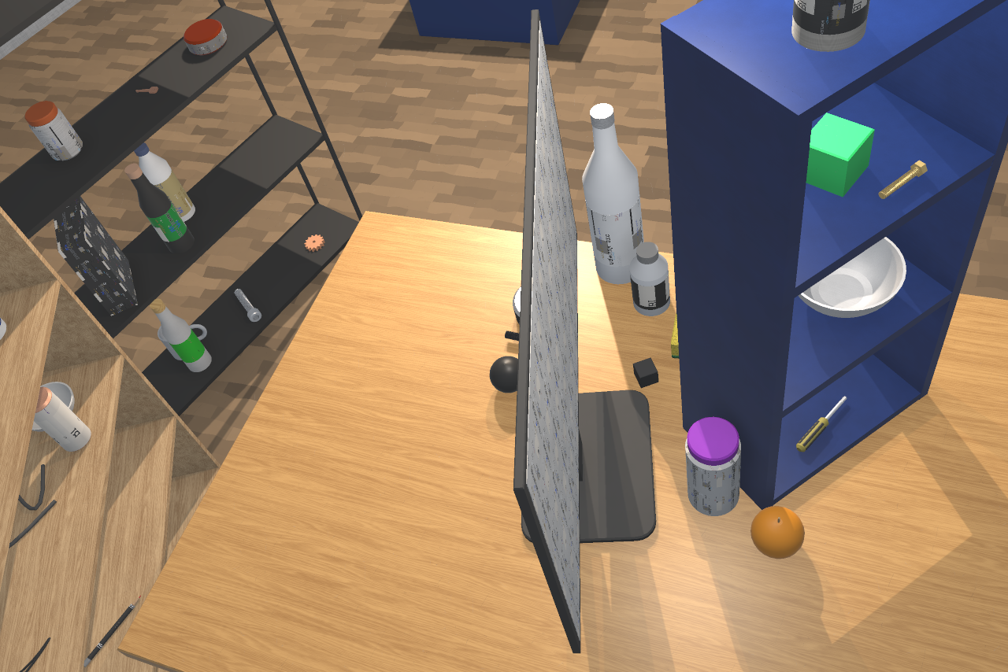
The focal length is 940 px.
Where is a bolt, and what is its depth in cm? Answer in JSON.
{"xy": [904, 179], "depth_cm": 87.2}
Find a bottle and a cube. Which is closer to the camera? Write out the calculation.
Bottle: at (612, 201), depth ≈ 127.7 cm
Cube: at (838, 153), depth ≈ 85.2 cm
Comparison: 85.2 < 127.7
Closer to the camera: cube
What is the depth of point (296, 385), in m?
1.412
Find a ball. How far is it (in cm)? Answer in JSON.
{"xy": [505, 374], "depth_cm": 129.6}
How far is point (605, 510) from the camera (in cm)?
118.9
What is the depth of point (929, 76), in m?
0.899
